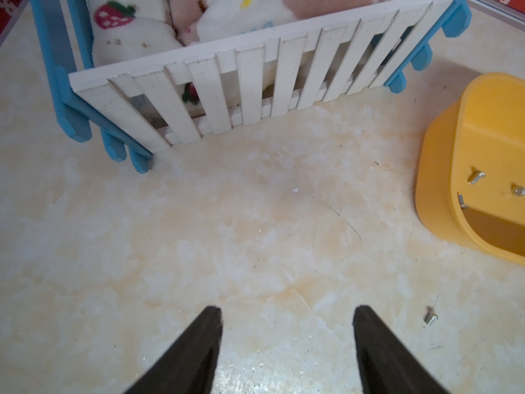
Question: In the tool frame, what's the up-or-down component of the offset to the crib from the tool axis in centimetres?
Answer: 12.0 up

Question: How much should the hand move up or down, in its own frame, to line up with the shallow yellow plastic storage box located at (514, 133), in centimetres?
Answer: 2.9 up

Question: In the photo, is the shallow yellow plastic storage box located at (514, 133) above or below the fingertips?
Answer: above

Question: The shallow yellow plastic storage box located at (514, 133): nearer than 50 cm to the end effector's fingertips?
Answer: yep

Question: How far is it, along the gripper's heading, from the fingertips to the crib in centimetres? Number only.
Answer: 15.1

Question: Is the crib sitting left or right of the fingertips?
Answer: right

